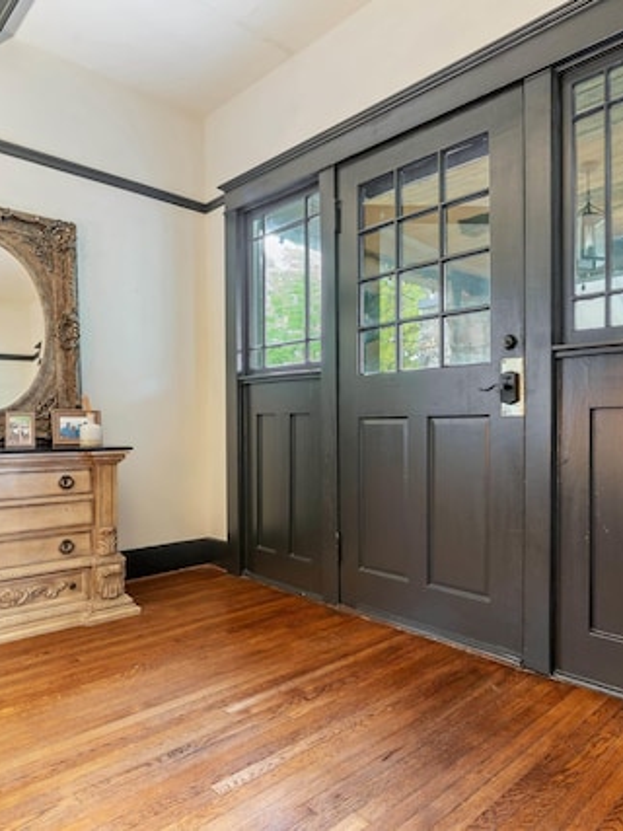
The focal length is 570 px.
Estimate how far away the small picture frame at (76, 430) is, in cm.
295.1
